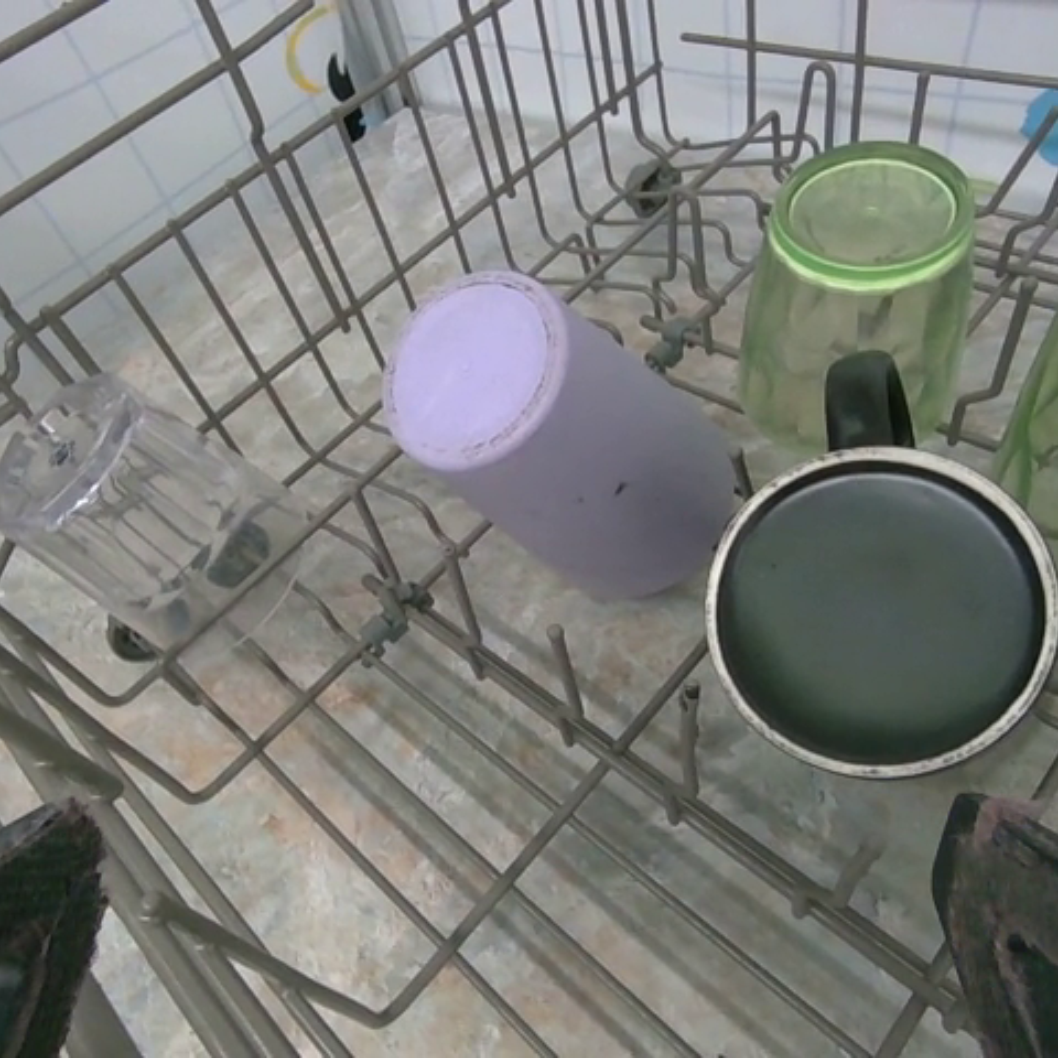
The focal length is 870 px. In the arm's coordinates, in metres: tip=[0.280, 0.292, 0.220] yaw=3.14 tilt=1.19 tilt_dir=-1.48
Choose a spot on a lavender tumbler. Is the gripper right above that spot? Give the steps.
Lavender tumbler: pixel (516, 397)
Spot straight below the gripper: below the image
Error right in the image ≈ -0.011 m
Error up in the image ≈ 0.143 m
Image right, in the arm's axes = (cos(yaw), sin(yaw)) = (cos(3.14), sin(3.14)) = (-1.000, 0.002)
Image up, in the arm's axes = (-sin(yaw), cos(yaw)) = (-0.002, -1.000)
Move = error right × image right + error up × image up = -0.011 × (-1.000, 0.002) + 0.143 × (-0.002, -1.000) = (0.011, -0.143) m
New position = tip + move = (0.280, 0.292) + (0.011, -0.143) = (0.291, 0.149) m
Distance to move = √(0.011² + (-0.143)²) = 0.143 m
Lined up (within 0.02 m)? 0.143 ≥ 0.02, so no
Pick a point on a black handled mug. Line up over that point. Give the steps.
Black handled mug: pixel (882, 605)
Spot straight below the gripper: below the image
Error right in the image ≈ 0.069 m
Error up in the image ≈ 0.085 m
Image right, in the arm's axes = (cos(yaw), sin(yaw)) = (cos(3.14), sin(3.14)) = (-1.000, 0.002)
Image up, in the arm's axes = (-sin(yaw), cos(yaw)) = (-0.002, -1.000)
Move = error right × image right + error up × image up = 0.069 × (-1.000, 0.002) + 0.085 × (-0.002, -1.000) = (-0.069, -0.085) m
New position = tip + move = (0.280, 0.292) + (-0.069, -0.085) = (0.211, 0.207) m
Distance to move = √((-0.069)² + (-0.085)²) = 0.109 m
Lined up before the move (within 0.02 m)? 0.109 ≥ 0.02, so no
